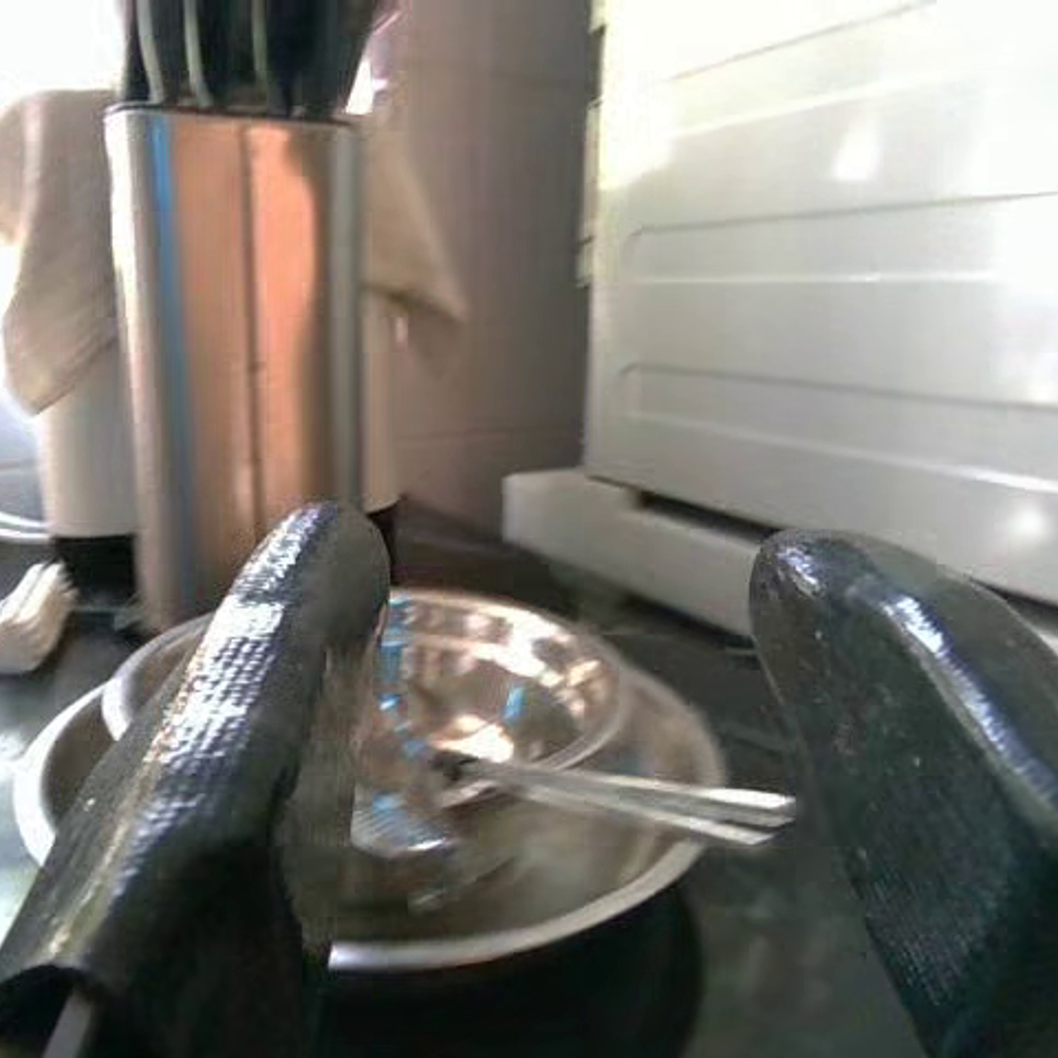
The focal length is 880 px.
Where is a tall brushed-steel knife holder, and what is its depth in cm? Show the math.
Location: (234, 210)
Edges: (129, 367), (360, 353)
Span in pixels = sqrt((360 - 129)^2 + (367 - 353)^2) = 231 px
True span: about 10.6 cm
Depth = focal length * true span / span in pixels = 880 * 10.6 / 231 = 40.4 cm
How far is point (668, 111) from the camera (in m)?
0.511
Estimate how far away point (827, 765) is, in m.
0.083
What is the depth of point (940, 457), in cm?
39.3
